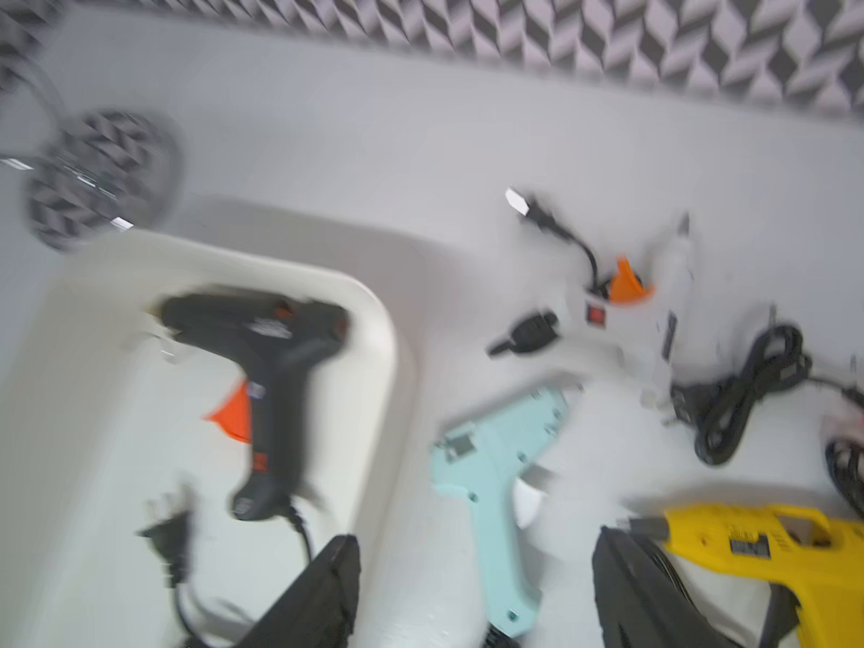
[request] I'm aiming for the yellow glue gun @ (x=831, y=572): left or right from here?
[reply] Right.
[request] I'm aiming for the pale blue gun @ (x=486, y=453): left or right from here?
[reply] Right.
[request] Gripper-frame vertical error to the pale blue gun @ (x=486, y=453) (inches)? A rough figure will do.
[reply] Down 4in.
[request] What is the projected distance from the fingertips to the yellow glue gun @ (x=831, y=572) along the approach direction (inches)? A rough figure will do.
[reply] 2in.
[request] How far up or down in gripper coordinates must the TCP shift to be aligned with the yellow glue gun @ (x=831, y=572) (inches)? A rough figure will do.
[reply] Down 4in.
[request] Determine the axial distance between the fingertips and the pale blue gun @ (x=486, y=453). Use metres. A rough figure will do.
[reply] 0.12m.
